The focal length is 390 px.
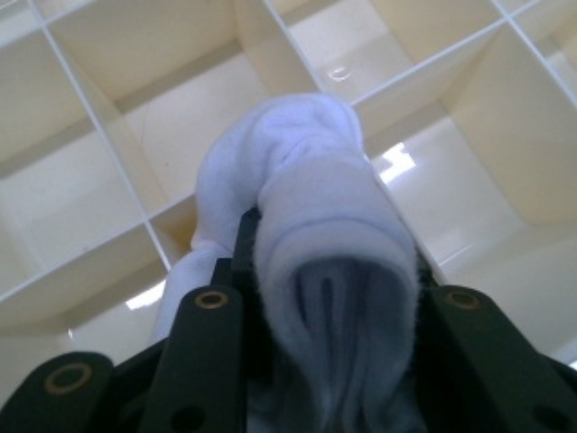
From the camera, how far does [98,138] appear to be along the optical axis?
0.486 feet

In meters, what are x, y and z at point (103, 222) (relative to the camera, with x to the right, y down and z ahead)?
(-0.069, 0.002, 0.143)

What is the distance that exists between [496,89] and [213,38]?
10.2 centimetres

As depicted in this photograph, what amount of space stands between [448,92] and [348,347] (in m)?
0.118

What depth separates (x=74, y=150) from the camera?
0.482 ft

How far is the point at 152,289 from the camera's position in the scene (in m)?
0.139

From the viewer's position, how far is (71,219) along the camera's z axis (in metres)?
0.143

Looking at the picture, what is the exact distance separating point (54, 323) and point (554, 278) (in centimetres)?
15.4

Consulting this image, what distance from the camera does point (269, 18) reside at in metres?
0.112

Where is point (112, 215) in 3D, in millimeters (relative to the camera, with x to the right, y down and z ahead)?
(-66, 0, 143)

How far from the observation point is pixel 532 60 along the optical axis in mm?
112

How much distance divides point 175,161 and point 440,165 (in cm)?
10.2

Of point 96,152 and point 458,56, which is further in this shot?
point 96,152

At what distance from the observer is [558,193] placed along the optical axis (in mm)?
129

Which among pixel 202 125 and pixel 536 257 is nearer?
pixel 536 257

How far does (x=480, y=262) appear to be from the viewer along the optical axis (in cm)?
14.4
